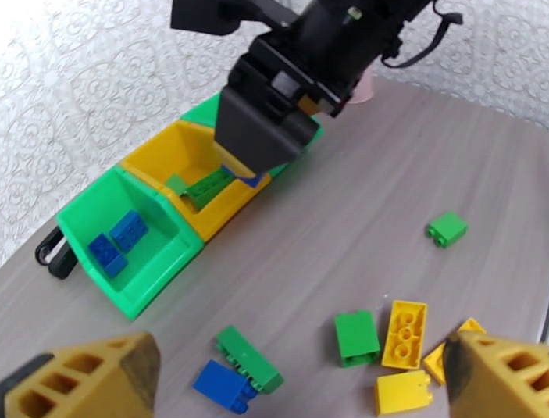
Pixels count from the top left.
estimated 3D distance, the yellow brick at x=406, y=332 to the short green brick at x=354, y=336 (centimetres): 4.9
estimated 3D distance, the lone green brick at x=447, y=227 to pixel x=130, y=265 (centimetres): 38.4
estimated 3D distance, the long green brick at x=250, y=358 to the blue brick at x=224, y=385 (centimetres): 3.3
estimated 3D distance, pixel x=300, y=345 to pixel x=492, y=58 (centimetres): 63.3
